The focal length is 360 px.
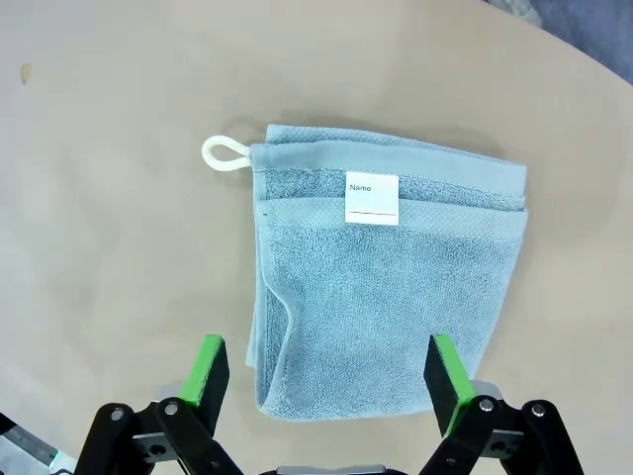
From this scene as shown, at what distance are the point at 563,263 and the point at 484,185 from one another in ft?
0.334

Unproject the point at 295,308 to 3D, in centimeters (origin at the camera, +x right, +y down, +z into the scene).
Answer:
(-1.4, 4.0, 22.1)

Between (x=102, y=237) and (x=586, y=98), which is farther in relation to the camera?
(x=102, y=237)

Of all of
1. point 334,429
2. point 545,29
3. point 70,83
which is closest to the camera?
point 545,29

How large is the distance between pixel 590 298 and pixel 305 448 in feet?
0.945

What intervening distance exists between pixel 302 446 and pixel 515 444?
26.0 cm

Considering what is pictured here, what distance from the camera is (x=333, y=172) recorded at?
200mm

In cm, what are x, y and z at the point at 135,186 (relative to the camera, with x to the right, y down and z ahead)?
(-12.9, -4.1, 23.2)

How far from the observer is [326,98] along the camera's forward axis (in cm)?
20.6

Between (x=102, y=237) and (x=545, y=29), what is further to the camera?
(x=102, y=237)

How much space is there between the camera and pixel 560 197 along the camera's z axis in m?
0.213

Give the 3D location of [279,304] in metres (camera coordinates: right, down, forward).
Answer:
(-0.024, 0.038, 0.224)

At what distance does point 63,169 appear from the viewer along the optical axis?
0.232m

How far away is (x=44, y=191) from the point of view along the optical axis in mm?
239

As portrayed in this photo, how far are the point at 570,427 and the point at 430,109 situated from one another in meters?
0.355

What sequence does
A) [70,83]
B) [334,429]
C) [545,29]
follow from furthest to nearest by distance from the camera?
[334,429] → [70,83] → [545,29]

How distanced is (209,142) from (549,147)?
0.227m

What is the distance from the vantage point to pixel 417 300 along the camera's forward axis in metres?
0.224

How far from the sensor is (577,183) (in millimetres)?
208

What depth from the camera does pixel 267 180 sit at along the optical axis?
20.1 centimetres

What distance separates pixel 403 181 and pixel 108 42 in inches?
8.99

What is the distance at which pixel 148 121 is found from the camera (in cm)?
21.7

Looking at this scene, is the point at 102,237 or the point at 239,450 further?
the point at 239,450
